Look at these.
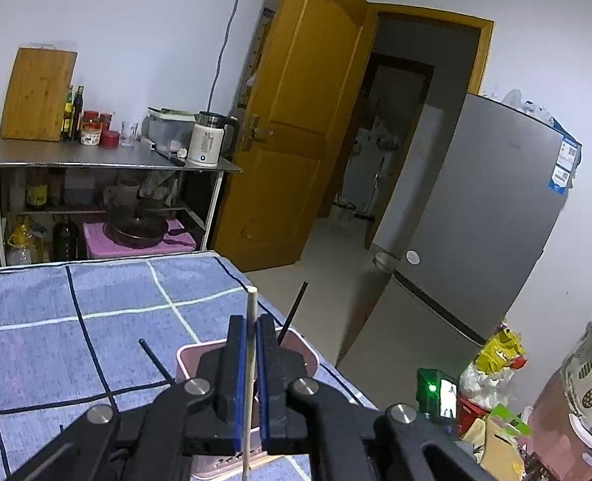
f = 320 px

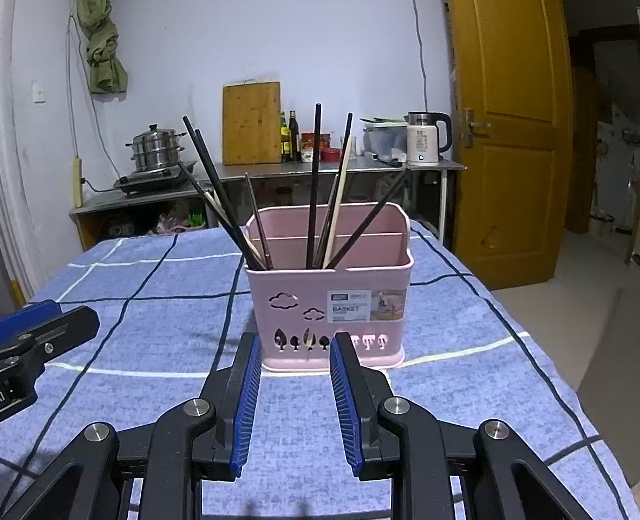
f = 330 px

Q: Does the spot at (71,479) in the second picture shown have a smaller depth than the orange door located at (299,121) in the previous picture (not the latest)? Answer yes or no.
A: yes
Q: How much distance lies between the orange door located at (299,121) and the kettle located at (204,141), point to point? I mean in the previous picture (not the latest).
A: about 0.65 m
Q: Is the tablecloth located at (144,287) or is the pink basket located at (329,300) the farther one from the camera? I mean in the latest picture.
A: the tablecloth
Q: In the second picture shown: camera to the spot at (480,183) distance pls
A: about 1.49 m
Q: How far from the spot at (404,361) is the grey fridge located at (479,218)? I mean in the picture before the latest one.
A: about 0.65 m
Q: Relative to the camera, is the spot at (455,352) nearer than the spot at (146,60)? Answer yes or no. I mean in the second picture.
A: yes
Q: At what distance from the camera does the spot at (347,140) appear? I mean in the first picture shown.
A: about 3.43 m
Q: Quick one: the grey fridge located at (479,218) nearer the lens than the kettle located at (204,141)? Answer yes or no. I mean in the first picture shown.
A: yes
